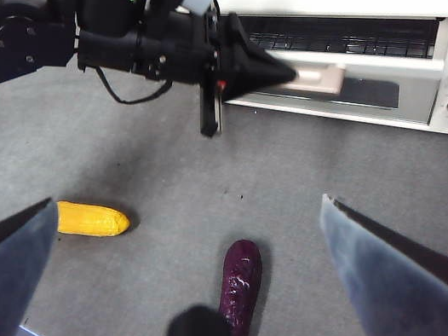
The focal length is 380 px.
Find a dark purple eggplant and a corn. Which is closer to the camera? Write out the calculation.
Dark purple eggplant: pixel (242, 275), depth ≈ 41.7 cm
Corn: pixel (79, 218), depth ≈ 52.0 cm
Depths: 41.7 < 52.0
Answer: dark purple eggplant
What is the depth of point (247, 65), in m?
0.323
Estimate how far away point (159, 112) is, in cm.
64.5
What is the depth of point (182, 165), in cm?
56.8
